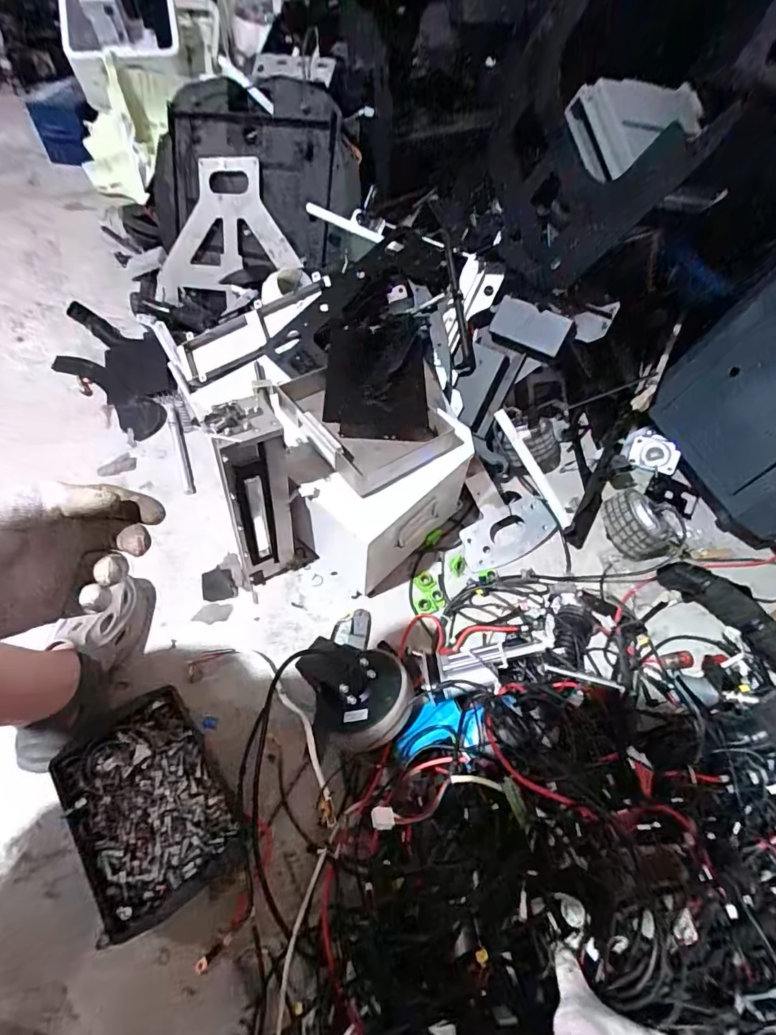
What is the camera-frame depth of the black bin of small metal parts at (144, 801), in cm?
64.7
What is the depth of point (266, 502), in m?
0.710
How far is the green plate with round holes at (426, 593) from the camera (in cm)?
86.1
